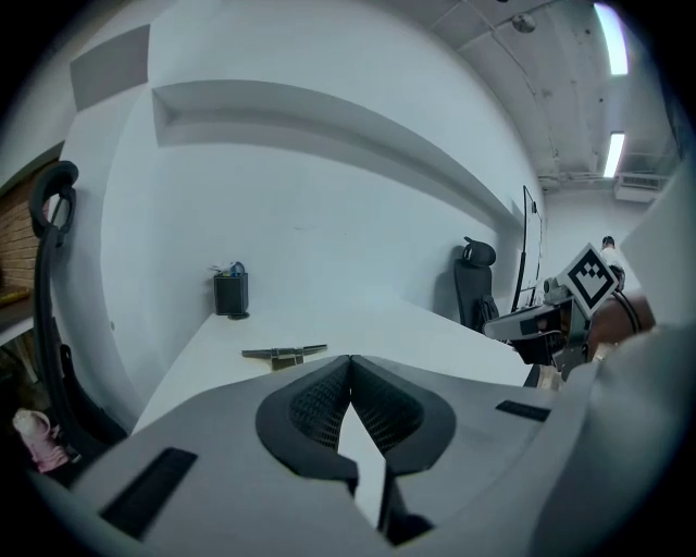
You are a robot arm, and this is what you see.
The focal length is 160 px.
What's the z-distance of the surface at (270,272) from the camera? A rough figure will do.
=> 0.59 m.
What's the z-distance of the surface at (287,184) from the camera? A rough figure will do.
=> 0.56 m.
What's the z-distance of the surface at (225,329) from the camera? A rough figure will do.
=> 0.40 m.
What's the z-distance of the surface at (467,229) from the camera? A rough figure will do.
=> 1.09 m.
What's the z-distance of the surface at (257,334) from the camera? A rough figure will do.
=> 0.40 m.
